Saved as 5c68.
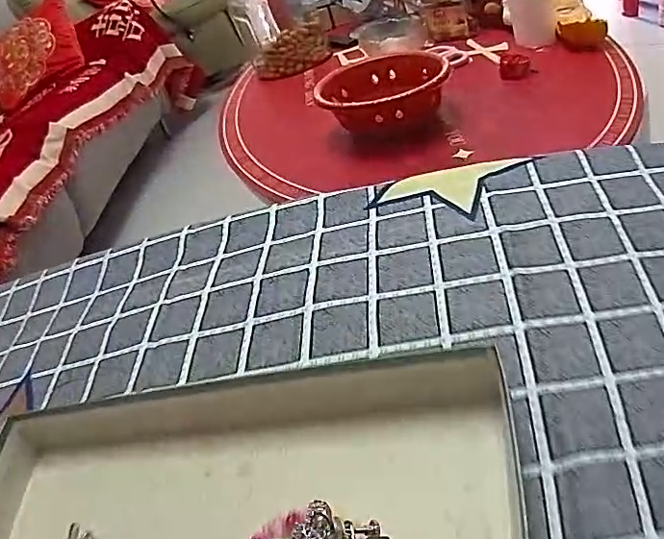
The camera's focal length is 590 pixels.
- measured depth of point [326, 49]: 1118 mm
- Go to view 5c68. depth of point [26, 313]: 486 mm
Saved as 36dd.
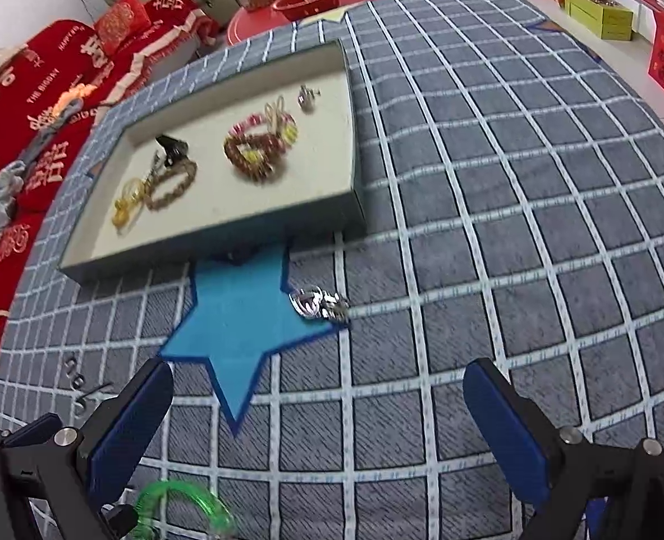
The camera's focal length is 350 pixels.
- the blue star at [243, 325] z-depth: 204 mm
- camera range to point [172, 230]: 263 mm
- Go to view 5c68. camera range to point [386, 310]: 337 mm
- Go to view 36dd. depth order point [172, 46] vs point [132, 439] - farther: point [172, 46]
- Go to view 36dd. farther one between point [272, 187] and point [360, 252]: point [272, 187]
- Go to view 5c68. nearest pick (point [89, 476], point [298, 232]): point [89, 476]
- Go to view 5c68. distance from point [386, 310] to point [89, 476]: 196 mm
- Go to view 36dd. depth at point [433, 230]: 194 mm
